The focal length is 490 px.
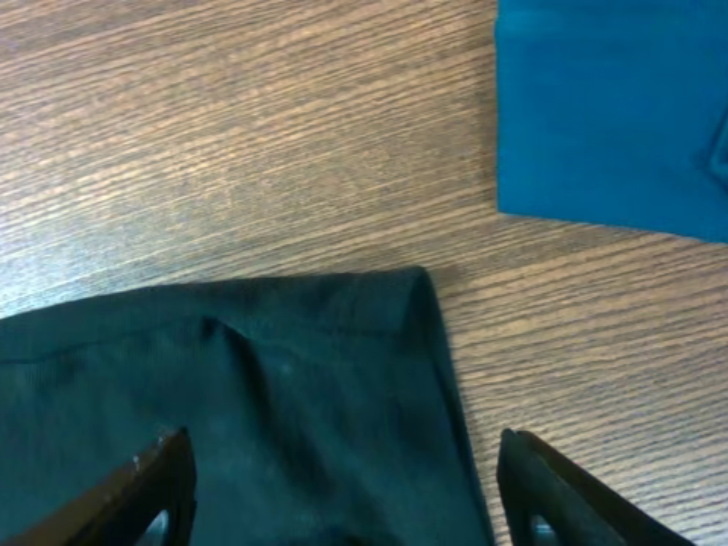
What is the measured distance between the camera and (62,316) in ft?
0.537

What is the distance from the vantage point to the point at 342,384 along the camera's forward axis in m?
0.150

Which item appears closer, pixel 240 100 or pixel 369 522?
pixel 369 522

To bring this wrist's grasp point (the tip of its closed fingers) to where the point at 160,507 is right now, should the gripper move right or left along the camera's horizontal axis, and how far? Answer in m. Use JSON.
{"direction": "left", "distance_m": 0.030}

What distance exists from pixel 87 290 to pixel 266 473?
8.7 centimetres

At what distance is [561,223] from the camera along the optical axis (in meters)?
0.149

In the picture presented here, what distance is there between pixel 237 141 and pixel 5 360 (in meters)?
0.108

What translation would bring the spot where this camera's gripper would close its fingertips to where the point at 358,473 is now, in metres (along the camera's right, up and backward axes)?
(0.000, -0.025, -0.051)

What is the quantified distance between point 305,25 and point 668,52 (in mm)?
114

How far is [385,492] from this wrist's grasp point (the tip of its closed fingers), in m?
0.058

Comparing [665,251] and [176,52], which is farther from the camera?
[176,52]

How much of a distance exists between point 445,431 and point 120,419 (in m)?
0.103

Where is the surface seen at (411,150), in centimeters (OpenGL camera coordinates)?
(1.5, 3.9, -15.8)

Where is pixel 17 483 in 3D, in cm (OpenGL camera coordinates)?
(-11.4, -6.9, -15.9)

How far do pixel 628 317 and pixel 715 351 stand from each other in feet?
0.080

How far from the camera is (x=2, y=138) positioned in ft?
0.588

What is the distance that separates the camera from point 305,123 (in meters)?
0.164

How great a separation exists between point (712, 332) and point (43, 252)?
0.215 metres

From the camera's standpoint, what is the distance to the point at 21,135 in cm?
17.8

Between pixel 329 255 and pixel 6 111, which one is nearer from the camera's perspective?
pixel 329 255

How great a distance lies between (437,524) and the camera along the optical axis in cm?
14.1

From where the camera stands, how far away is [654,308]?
0.142 meters

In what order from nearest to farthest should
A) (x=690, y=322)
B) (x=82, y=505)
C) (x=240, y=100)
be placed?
(x=82, y=505) < (x=690, y=322) < (x=240, y=100)

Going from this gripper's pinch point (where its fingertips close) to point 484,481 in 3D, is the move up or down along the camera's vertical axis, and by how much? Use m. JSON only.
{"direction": "down", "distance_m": 0.025}

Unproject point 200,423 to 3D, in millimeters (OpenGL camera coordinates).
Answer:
(-51, -47, -154)

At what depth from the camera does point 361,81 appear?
0.538 feet

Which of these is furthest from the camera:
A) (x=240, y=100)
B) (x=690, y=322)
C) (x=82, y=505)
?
(x=240, y=100)
